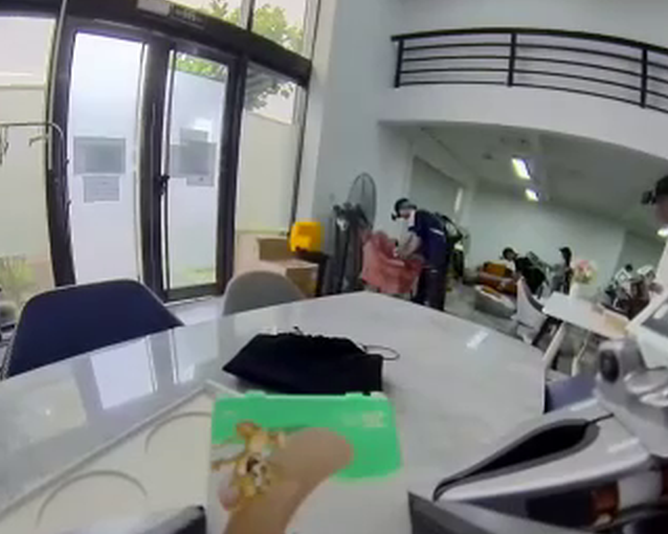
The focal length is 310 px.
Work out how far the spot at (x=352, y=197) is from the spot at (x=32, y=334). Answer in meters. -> Estimated: 2.95 meters.
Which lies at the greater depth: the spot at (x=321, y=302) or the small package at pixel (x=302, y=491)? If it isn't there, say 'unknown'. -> The spot at (x=321, y=302), it's more distant.
